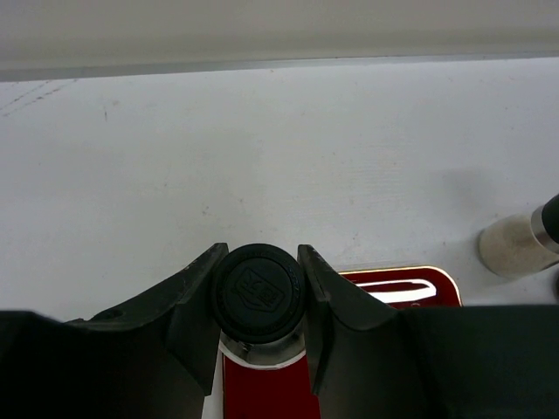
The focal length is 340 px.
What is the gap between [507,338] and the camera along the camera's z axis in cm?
3.2

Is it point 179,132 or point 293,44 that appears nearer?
point 179,132

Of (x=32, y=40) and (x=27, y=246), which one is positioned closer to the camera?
(x=27, y=246)

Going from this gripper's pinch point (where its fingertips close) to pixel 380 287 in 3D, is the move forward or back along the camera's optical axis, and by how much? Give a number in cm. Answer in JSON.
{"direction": "forward", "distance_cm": 20.6}

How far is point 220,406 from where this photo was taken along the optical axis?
31.8cm

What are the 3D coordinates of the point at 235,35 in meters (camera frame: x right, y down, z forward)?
(-0.052, -0.249, 0.470)

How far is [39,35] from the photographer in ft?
1.476

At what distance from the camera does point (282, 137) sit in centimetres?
43.2

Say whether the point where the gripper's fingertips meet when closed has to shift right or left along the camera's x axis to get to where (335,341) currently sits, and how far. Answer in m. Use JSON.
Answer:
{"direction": "right", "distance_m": 0.016}

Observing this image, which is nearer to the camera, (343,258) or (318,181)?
(343,258)

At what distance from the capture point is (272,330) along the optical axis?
10.3 centimetres

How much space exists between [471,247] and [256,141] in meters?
0.281

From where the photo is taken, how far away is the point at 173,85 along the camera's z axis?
46.1 cm

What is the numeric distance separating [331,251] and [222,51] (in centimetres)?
33.0

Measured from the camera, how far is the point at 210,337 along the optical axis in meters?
0.111

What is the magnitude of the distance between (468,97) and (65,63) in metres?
0.568

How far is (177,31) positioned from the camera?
45.8 cm

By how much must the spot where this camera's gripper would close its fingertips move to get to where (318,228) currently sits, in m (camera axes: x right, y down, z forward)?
(0.056, -0.001, 0.237)

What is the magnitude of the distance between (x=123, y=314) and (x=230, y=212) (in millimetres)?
321

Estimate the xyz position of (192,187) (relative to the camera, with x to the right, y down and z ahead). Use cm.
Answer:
(-9.5, -3.2, 40.4)

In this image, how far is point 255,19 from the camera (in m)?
0.448

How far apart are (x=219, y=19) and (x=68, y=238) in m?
0.332

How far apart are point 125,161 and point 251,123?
165mm

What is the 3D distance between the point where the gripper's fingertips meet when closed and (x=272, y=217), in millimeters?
242

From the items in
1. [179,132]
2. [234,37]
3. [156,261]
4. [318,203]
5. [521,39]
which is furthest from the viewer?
[521,39]

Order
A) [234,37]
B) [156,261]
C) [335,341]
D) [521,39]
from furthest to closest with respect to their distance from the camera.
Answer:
[521,39]
[234,37]
[156,261]
[335,341]

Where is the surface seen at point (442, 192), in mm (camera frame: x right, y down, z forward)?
(204, -26, 407)
